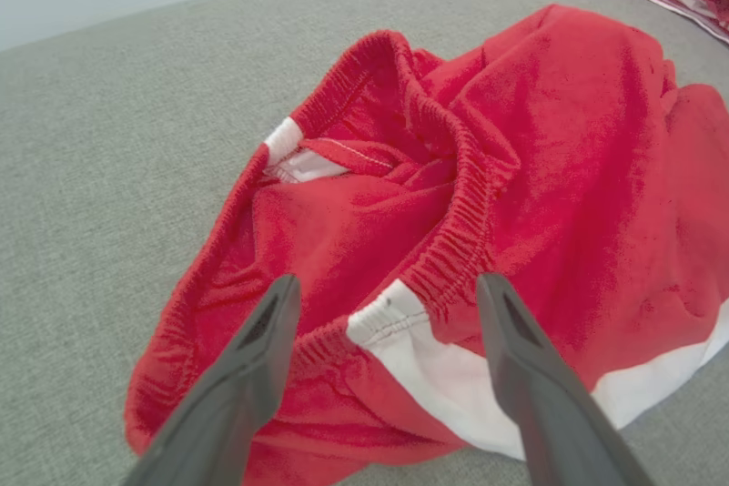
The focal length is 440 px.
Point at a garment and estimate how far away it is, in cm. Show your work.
Position in the image: (574, 165)
Endpoints: (413, 50), (486, 450)
Apparent size = √((486 − 413)² + (450 − 50)²) = 407 px
True size ≈ 16.5 cm
Depth = focal length × true size / apparent size = 440 × 16.5 / 407 = 17.8 cm
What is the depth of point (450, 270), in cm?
13.5
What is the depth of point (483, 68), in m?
0.175
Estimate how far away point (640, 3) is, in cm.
34.9
